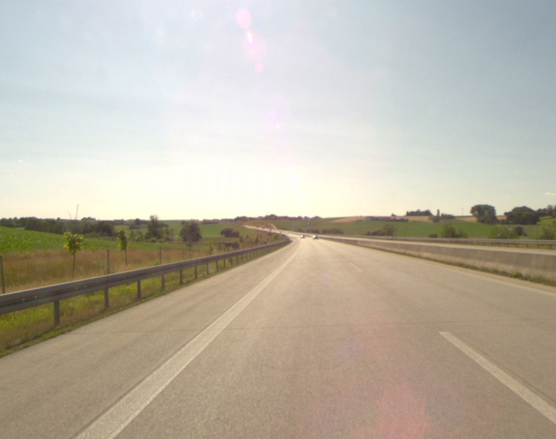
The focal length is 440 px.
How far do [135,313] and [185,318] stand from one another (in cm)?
172

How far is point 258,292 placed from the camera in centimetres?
1346

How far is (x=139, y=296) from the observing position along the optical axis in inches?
498

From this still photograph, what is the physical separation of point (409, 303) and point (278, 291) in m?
4.43

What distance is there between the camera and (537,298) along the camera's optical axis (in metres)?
10.0

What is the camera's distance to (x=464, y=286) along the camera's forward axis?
12.5 meters

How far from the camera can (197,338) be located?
24.8 ft

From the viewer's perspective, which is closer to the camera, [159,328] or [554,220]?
[159,328]

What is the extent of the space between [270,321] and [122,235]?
22.2m

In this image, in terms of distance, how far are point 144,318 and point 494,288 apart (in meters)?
9.22

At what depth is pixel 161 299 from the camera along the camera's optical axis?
41.5ft

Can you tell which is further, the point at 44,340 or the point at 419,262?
the point at 419,262

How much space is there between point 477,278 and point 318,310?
7.77 metres

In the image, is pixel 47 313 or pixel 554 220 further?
pixel 554 220

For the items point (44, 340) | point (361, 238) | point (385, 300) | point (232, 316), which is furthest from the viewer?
point (361, 238)

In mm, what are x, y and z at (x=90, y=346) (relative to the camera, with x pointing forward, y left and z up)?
(7404, 2999, -2070)

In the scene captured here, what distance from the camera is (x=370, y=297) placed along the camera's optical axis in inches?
448

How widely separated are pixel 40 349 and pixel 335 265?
55.0 feet

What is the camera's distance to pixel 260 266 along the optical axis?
24.9 metres

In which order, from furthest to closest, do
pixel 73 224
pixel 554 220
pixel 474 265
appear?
pixel 554 220 → pixel 73 224 → pixel 474 265

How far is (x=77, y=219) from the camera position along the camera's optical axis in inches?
785

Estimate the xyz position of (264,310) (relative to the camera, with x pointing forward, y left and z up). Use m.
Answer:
(10.03, 0.25, -2.08)

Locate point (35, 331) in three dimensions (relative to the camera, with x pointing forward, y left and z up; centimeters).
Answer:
(919, 478, -225)
